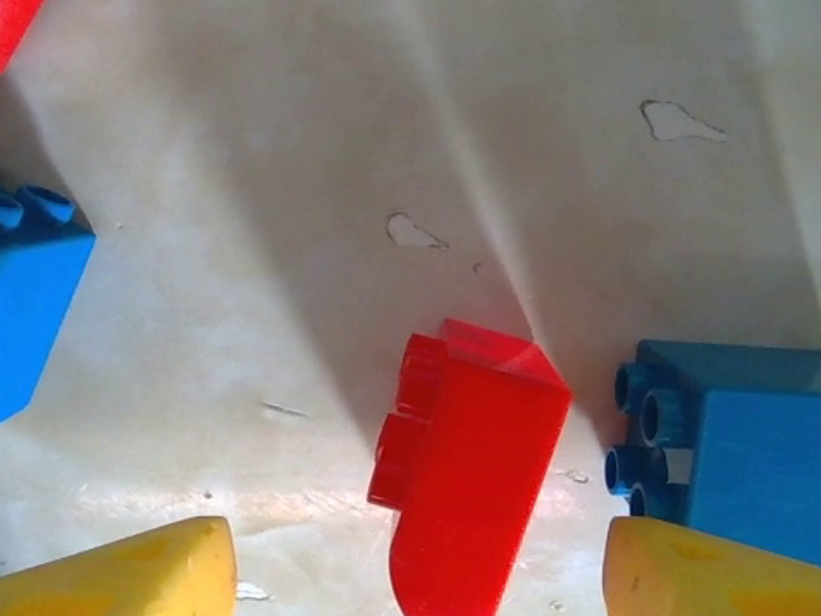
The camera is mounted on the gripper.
If the arm must grab whichever item is horizontally nearer the right edge of the image, which does it take, the red brick at pixel [469, 479] or the blue brick at pixel [796, 453]? Format: JSON
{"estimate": "the blue brick"}
If the blue brick at pixel [796, 453] slid steadily rightward across the picture while the red brick at pixel [469, 479] stayed put, would their side-to-side gap shrink at first? Format: JSON
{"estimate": "no"}
